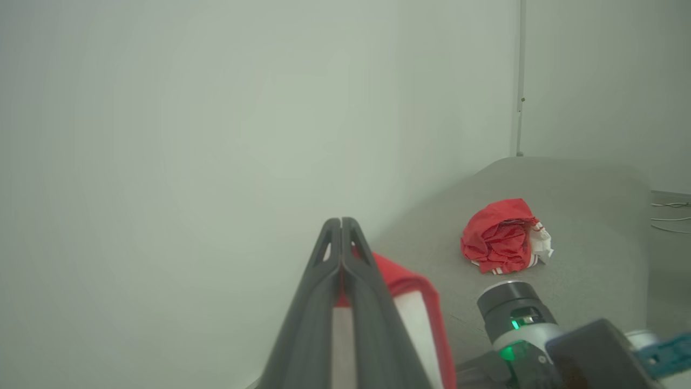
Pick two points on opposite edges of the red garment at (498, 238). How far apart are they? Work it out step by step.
Physical size ≈ 13.3 cm
Endpoints: (498, 267), (500, 201)
Apparent size = √((500 - 498)² + (267 - 201)²) = 66 px
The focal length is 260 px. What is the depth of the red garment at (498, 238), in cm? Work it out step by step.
Depth = focal length · physical size / apparent size = 260 · 13.3 / 66 = 52.4 cm
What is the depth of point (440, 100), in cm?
105.8
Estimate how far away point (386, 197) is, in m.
0.964
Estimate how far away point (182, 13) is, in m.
0.453
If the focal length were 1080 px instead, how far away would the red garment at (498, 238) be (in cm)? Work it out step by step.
Depth = focal length · physical size / apparent size = 1080 · 13.3 / 66 = 217.6 cm
